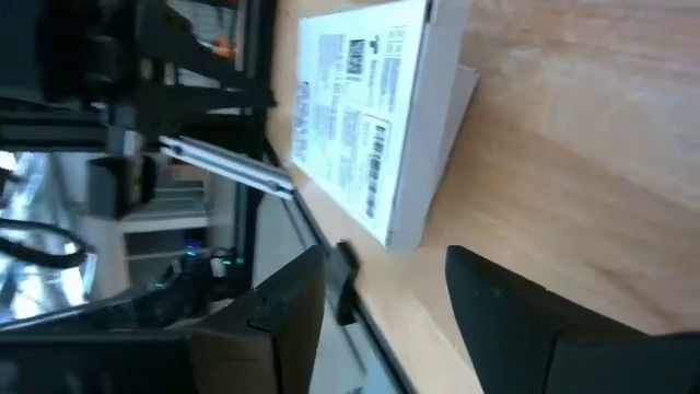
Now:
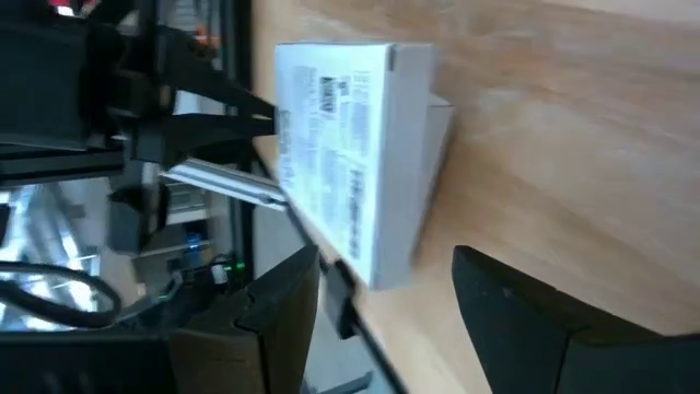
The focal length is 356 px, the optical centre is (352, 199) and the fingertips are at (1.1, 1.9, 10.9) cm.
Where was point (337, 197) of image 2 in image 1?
[356, 158]
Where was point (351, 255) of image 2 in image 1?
[366, 215]
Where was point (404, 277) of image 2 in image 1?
[416, 238]
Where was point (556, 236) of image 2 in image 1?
[572, 190]
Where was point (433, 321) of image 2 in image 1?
[436, 294]
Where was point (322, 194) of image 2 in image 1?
[339, 158]
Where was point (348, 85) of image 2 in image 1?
[380, 43]
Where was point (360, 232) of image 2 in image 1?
[379, 189]
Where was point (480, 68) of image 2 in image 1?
[503, 28]
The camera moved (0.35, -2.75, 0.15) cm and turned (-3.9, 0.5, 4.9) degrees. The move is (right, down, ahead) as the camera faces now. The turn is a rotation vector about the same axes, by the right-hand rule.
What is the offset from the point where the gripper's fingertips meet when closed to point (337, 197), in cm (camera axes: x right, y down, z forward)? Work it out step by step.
Same point in image 1: (356, 158)
Lens distortion: small
Without the rotation = (356, 158) rotated by (3.9, -0.5, -4.9) degrees = (348, 133)
Disparity in y = 133 - 197 = -64 px
Pixels from centre = 133 - 199 = -66 px
Depth = (focal length · move down - pixels from centre · move ahead) / disparity = (356 · (-2.75) - (-66) · 0.15) / (-64) = (-979 - (-9.9)) / (-64) = -969.1 / (-64) = 15.1 cm
Right of the camera = (x - centre x) · depth / focal length = (337 - 352) · 15.1 / 356 = -0.6 cm
Down from the camera = (y - centre y) · depth / focal length = (197 - 199) · 15.1 / 356 = -0.1 cm
Offset = (right, down, depth) - fingertips = (-0.6, -0.1, 15.1) - (1.1, 1.9, 10.9) = (-1.7, -2.0, 4.2) cm
If I closed now, would that point be between the fingertips? no
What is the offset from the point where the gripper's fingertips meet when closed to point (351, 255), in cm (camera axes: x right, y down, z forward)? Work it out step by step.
Same point in image 1: (366, 215)
Lens distortion: small
Without the rotation = (366, 215) rotated by (3.9, -0.5, -4.9) degrees = (363, 190)
Disparity in y = 190 - 255 = -65 px
Pixels from centre = 190 - 199 = -9 px
Depth = (focal length · move down - pixels from centre · move ahead) / disparity = (356 · (-2.75) - (-9) · 0.15) / (-65) = (-979 - (-1.35)) / (-65) = -977.65 / (-65) = 15.0 cm
Right of the camera = (x - centre x) · depth / focal length = (351 - 352) · 15.0 / 356 = 0.0 cm
Down from the camera = (y - centre y) · depth / focal length = (255 - 199) · 15.0 / 356 = 2.4 cm
Offset = (right, down, depth) - fingertips = (0.0, 2.4, 15.0) - (1.1, 1.9, 10.9) = (-1.1, 0.5, 4.1) cm
If I closed now, would that point be between the fingertips? no
